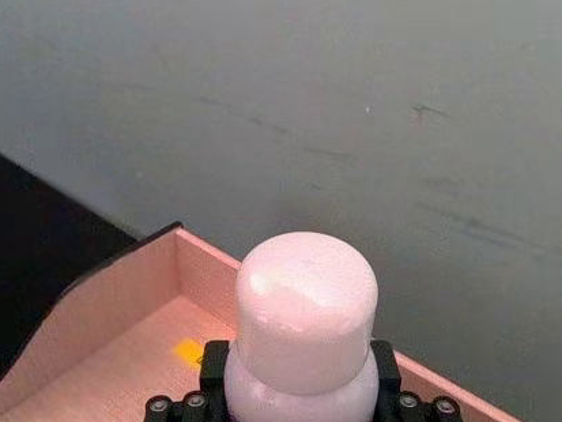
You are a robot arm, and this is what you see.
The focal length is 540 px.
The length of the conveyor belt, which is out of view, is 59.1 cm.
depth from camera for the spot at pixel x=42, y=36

20.3 inches

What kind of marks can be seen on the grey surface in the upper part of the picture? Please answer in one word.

Scratches

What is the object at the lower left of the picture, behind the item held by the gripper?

An open wooden tray or box

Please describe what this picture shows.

A black gripper holds a white, rounded object in front of an open, light-coloured wooden tray, with a marked grey surface beyond it.

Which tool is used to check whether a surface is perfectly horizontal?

A spirit level

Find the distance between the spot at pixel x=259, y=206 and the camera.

16.5 inches

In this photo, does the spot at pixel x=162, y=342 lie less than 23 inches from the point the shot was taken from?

yes

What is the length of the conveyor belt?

59.1 cm

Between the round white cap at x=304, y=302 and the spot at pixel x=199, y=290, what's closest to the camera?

the round white cap at x=304, y=302

